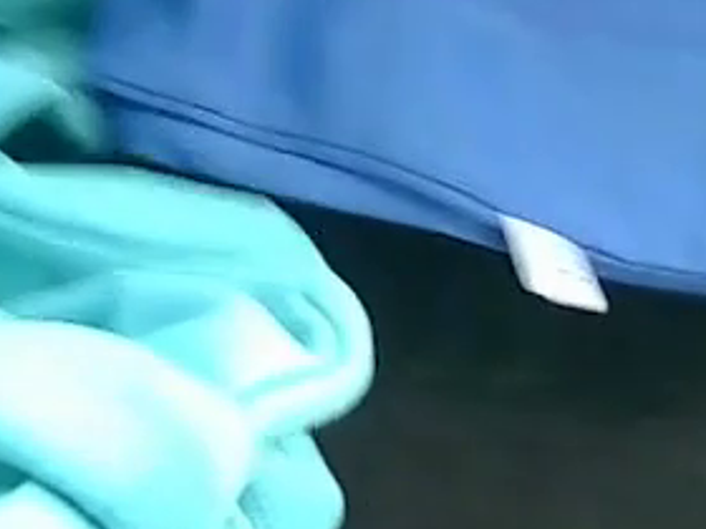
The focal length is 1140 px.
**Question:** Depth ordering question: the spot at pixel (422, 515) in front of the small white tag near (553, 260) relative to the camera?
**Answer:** no

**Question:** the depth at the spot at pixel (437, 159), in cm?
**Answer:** 23.0 centimeters

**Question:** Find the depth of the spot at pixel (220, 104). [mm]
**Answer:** 223 millimeters

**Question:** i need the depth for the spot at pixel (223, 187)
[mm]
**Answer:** 223 millimeters

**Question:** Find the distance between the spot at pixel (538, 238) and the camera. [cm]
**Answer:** 23.2 centimeters

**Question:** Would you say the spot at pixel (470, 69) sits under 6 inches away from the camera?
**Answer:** no

